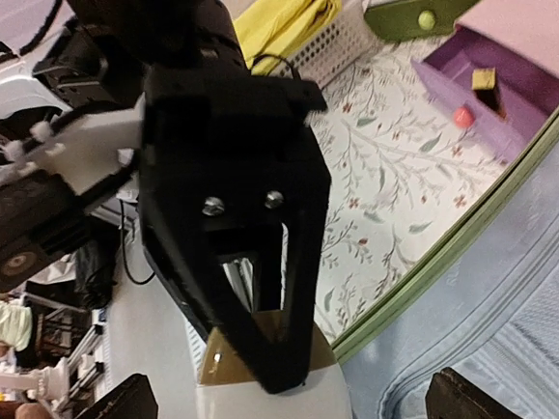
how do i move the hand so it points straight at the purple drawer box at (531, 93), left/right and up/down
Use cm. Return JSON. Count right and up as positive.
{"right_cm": 26.5, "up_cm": 10.3}
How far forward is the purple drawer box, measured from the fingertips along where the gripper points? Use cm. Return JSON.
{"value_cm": 24.2}
